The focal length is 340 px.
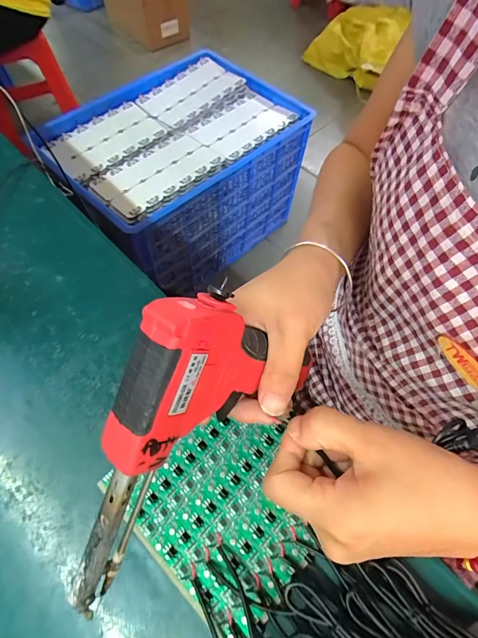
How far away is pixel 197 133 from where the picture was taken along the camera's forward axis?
0.939 m

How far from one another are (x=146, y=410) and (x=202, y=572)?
173 millimetres

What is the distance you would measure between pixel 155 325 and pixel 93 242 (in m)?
0.268

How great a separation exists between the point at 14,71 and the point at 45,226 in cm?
136.0

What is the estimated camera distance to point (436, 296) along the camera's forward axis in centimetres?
21.2

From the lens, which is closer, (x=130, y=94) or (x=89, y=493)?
(x=89, y=493)

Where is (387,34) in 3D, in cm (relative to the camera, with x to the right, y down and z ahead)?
(74.4, -141.9, 172.1)

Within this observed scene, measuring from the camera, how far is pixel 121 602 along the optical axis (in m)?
0.243

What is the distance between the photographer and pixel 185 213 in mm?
887

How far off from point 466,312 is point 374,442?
9.4cm

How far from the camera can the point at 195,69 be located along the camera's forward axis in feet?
3.467

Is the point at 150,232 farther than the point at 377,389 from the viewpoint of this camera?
Yes

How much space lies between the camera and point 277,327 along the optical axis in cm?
20.5

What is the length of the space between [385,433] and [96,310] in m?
0.278

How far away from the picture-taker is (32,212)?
15.64 inches

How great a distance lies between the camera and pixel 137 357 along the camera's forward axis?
160 millimetres

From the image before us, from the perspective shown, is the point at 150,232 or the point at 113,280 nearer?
the point at 113,280

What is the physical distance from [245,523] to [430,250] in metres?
0.233

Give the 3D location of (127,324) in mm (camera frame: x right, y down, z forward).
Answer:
(-109, 5, 336)

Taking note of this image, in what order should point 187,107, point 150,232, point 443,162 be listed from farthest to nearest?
point 187,107 → point 150,232 → point 443,162

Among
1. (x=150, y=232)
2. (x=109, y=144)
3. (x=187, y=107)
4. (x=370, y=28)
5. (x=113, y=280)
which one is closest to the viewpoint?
(x=113, y=280)

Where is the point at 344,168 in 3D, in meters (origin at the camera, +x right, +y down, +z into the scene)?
(0.104, -0.149, 0.341)

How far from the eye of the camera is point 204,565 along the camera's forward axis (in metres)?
0.252
